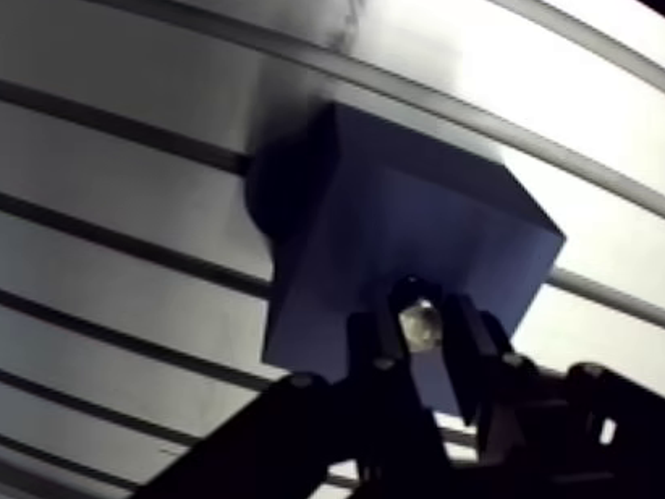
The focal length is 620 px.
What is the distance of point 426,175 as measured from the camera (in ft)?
0.581

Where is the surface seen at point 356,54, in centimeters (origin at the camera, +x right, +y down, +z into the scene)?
(0.9, -7.2, 22.3)

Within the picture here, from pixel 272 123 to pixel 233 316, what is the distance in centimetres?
8.9

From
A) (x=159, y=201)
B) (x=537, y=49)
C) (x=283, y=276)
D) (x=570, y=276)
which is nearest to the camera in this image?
(x=283, y=276)

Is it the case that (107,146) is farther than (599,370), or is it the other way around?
(107,146)

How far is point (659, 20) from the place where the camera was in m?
0.217

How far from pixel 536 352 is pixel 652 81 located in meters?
0.136

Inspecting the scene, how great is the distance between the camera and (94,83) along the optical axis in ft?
0.737

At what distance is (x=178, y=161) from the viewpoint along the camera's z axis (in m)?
0.241

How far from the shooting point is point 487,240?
180mm

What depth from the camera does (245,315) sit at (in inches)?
10.71

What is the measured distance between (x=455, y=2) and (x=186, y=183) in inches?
4.99

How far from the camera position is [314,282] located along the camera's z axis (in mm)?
183

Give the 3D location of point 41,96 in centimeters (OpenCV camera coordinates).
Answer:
(-12.0, -6.4, 23.1)

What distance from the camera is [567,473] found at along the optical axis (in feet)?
0.299

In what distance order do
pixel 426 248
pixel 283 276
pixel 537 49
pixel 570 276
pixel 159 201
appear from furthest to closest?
pixel 570 276, pixel 159 201, pixel 537 49, pixel 283 276, pixel 426 248

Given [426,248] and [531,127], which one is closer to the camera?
[426,248]

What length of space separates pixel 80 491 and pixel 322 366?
0.223m

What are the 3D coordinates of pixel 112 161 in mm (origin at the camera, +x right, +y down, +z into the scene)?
(-89, -36, 240)

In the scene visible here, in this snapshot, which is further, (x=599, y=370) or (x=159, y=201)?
(x=159, y=201)

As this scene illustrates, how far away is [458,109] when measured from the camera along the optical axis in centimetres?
23.9

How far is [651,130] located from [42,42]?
0.828 ft

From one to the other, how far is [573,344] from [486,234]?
13.5 cm
